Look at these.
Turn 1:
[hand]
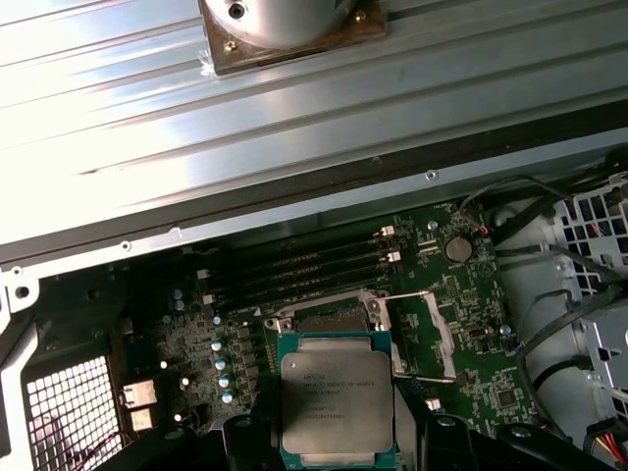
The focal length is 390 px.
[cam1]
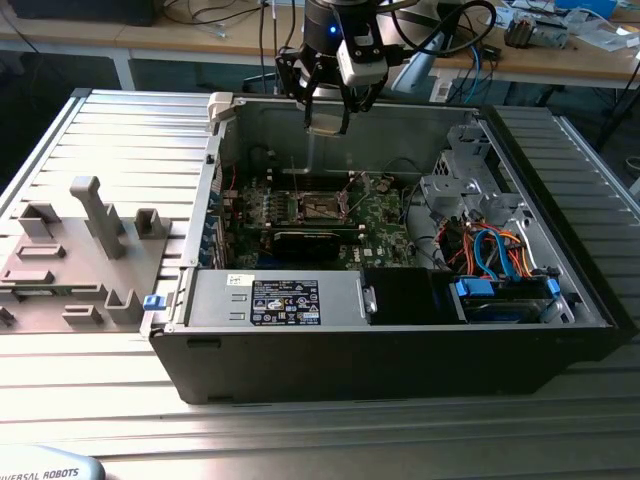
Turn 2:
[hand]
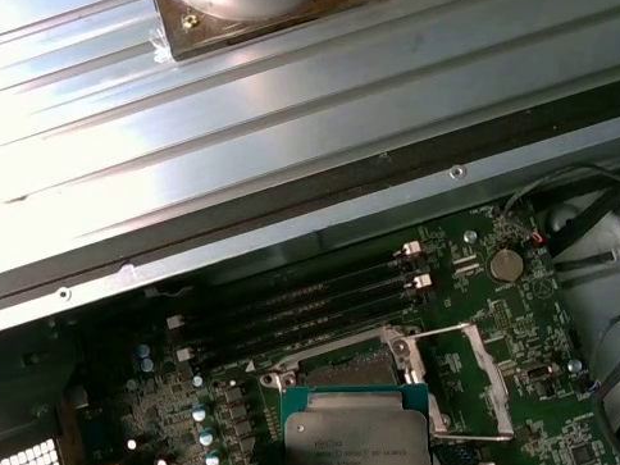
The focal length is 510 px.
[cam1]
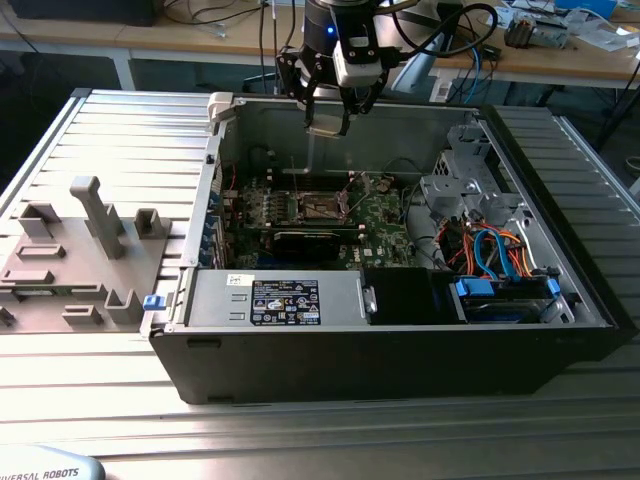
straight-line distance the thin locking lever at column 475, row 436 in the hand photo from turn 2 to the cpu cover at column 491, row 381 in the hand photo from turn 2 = 34mm
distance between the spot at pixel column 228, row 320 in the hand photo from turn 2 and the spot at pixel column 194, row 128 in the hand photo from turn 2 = 128mm
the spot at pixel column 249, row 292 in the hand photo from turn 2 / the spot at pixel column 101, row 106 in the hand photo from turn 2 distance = 160mm
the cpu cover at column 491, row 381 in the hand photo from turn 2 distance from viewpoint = 300mm
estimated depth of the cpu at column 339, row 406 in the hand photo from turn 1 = 147mm
